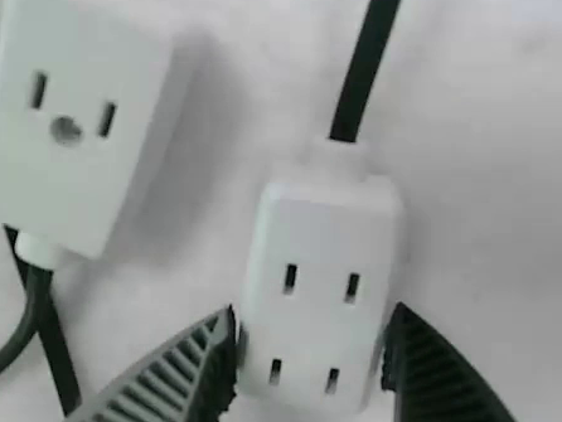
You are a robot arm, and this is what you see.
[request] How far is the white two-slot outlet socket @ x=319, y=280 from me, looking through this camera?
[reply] about 4.4 inches
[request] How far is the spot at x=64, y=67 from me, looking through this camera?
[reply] about 3.6 inches
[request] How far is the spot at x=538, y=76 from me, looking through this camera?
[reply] about 4.4 inches
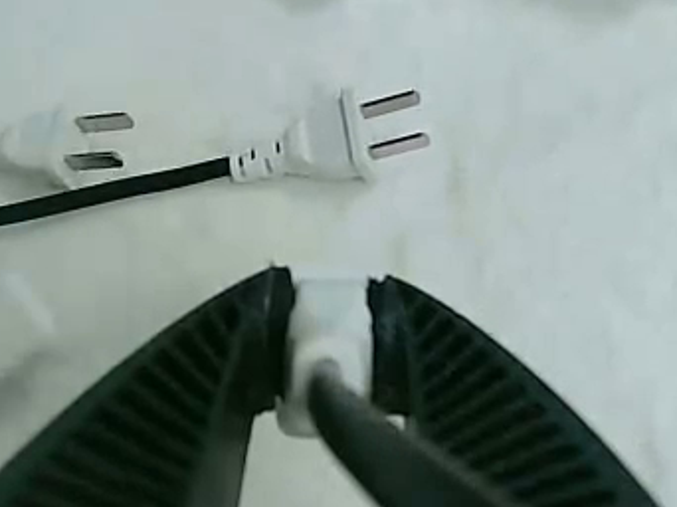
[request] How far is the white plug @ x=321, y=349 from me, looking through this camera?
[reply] about 4.8 inches
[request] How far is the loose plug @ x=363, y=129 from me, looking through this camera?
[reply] about 8.9 inches
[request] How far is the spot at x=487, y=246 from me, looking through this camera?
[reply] about 8.5 inches
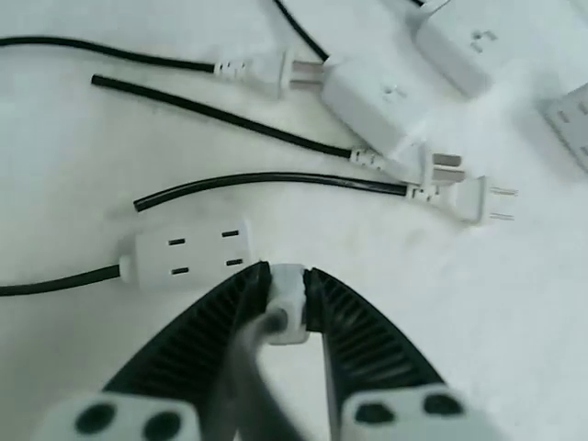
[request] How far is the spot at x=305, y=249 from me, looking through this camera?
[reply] about 7.5 inches
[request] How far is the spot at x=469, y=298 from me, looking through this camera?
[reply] about 7.7 inches
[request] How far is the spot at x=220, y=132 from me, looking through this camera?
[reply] about 7.7 inches
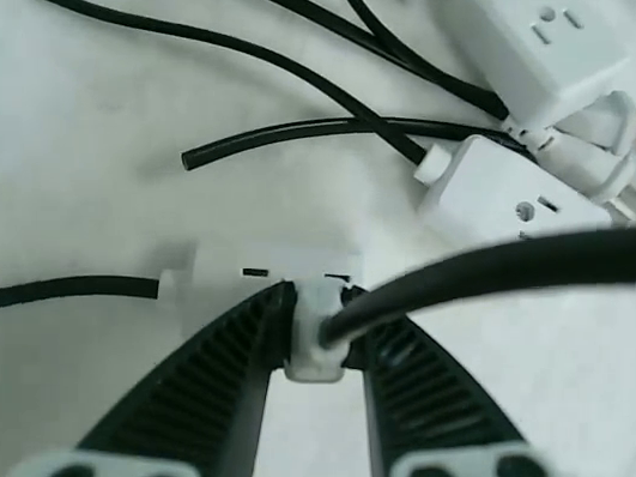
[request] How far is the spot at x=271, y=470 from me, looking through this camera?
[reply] about 6.1 inches
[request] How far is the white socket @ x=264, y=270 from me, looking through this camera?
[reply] about 5.7 inches
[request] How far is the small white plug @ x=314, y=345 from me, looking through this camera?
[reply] about 4.7 inches
